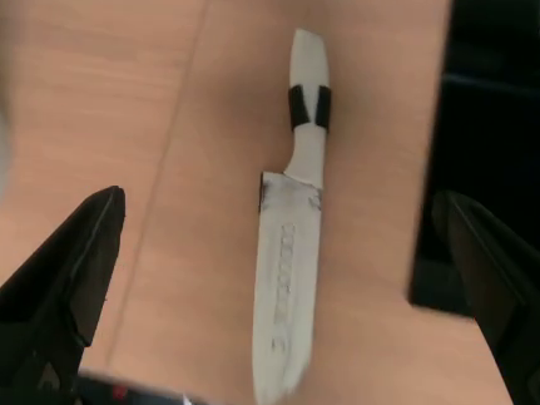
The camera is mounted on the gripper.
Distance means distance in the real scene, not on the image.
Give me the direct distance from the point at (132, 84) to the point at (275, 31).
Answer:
Close to 13.0 cm.
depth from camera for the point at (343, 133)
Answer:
Approximately 33.1 cm.
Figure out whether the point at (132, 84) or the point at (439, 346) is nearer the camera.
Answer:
The point at (439, 346) is nearer.
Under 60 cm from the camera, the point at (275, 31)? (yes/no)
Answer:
yes
